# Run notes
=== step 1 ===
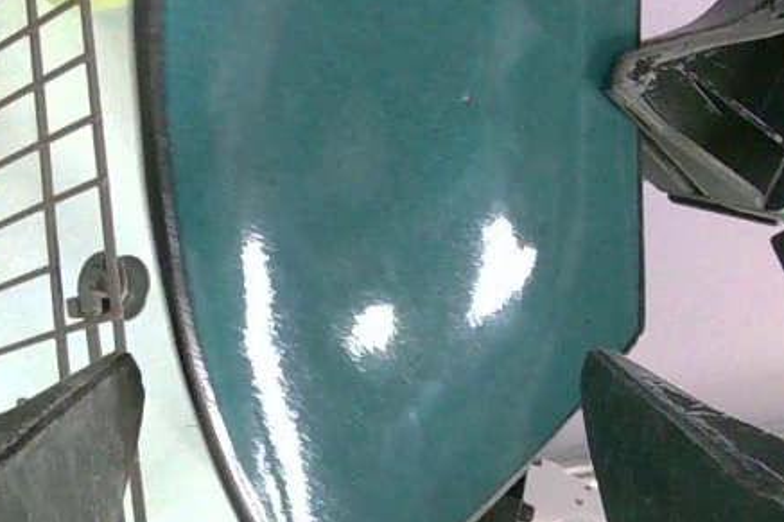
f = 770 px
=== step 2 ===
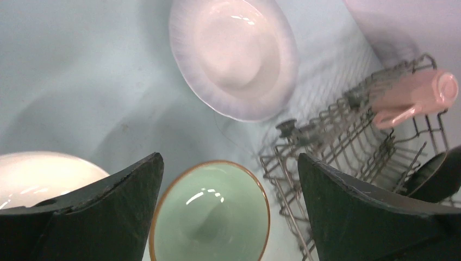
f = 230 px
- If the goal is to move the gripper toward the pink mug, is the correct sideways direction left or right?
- right
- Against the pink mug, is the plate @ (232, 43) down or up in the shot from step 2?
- up
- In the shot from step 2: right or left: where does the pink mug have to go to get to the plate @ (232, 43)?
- left
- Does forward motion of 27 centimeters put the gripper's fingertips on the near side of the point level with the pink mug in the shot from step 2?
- no
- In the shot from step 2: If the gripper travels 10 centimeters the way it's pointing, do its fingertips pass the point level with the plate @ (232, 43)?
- no
